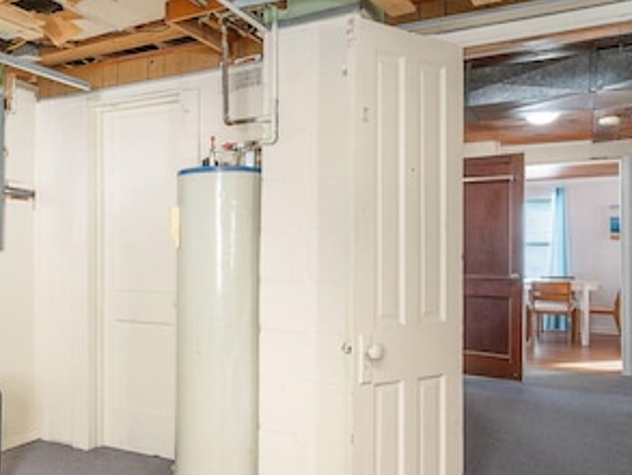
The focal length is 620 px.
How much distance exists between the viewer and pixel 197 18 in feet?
10.3

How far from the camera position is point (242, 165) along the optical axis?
3234 millimetres

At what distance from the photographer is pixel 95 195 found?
3829mm

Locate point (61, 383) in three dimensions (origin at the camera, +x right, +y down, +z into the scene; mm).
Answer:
(-1670, 960, 3830)

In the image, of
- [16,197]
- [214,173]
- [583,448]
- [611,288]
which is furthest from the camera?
[611,288]

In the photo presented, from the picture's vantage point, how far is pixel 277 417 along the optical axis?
292cm

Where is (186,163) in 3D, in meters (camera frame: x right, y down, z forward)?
(-0.78, -0.44, 3.65)

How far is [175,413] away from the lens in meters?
3.42

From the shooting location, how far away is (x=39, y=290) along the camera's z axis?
388 cm

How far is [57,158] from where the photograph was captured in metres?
3.89

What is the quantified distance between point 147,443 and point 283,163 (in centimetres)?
205

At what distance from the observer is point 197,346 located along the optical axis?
3.02m

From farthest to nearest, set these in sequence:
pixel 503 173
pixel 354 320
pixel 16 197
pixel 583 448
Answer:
pixel 503 173
pixel 583 448
pixel 16 197
pixel 354 320

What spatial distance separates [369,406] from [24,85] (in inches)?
116

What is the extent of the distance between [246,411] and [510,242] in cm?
447

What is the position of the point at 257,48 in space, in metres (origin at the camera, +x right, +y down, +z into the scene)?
(-0.34, -1.03, 3.45)

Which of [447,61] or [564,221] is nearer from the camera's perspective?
[447,61]

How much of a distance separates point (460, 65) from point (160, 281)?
80.4 inches

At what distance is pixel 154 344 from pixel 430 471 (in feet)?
5.89

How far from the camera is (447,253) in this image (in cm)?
296

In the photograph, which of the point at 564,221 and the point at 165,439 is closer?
the point at 165,439

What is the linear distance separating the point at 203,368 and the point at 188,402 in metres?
0.20

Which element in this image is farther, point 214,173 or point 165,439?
point 165,439
